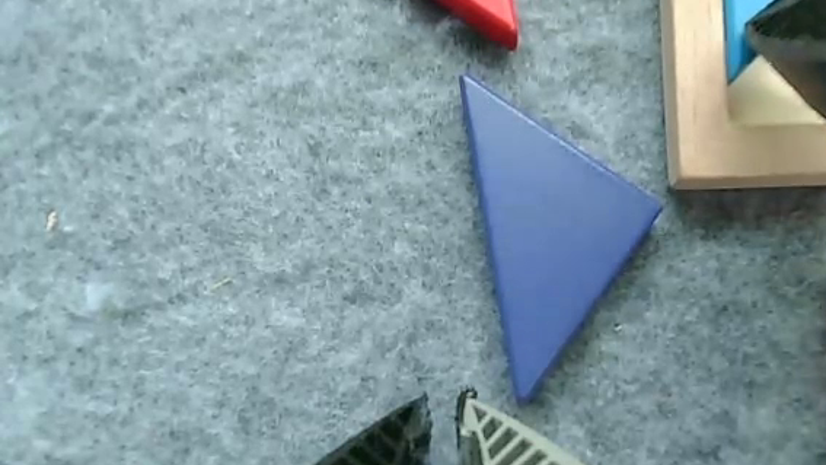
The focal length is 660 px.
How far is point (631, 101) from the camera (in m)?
0.136
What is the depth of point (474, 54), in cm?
13.8
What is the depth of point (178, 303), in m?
0.137
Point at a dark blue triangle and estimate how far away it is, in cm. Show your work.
Location: (552, 239)
Opposite edges: (487, 240), (661, 209)
Size in the image = √((661 - 487)² + (240 - 209)²) = 177 px
Actual size ≈ 3.3 cm
Distance from the camera = focal length × actual size / size in the image = 660 × 3.3 / 177 = 12.3 cm
